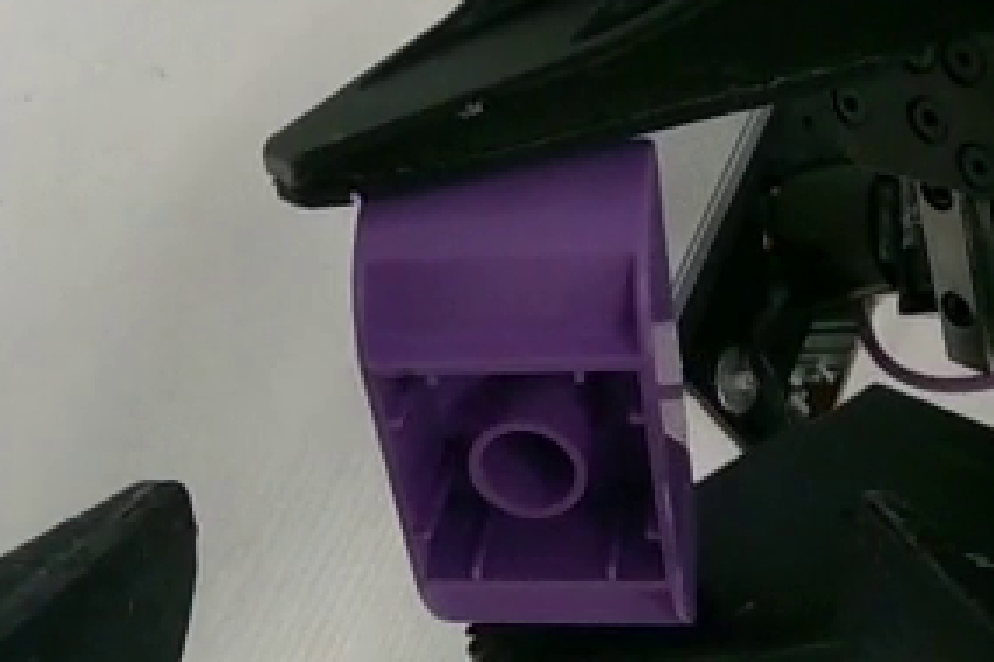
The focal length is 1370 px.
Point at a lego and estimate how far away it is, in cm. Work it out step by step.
Location: (502, 341)
Edges: (374, 417), (680, 382)
Apparent size = √((680 − 374)² + (417 − 382)²) = 308 px
Real size ≈ 3.4 cm
Distance from the camera = focal length × real size / apparent size = 1370 × 3.4 / 308 = 15.1 cm
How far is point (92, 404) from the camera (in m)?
0.38
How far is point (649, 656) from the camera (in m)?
0.17
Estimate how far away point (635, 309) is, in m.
0.14
